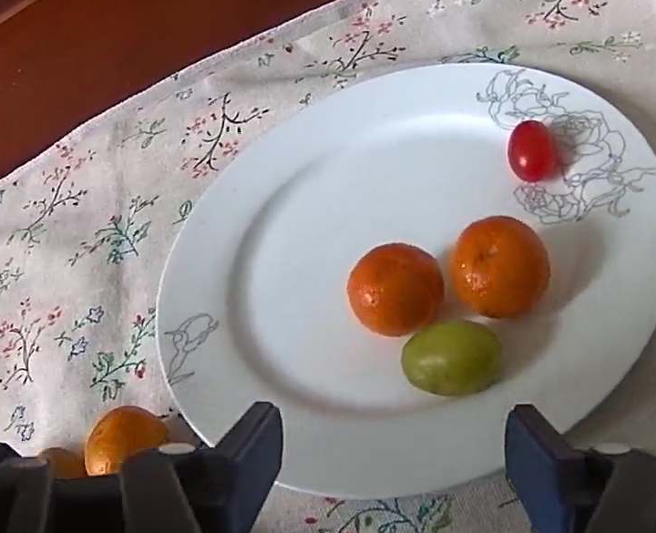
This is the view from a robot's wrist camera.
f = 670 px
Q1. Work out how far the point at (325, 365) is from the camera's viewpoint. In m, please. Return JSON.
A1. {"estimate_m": 0.243}

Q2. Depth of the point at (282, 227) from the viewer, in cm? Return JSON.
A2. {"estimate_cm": 29.7}

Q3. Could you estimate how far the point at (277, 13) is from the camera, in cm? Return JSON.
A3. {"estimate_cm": 39.3}

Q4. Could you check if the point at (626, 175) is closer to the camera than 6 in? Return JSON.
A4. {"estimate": false}

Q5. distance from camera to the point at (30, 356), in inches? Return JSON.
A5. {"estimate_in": 12.6}

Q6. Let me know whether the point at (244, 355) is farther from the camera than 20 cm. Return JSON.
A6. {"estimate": true}

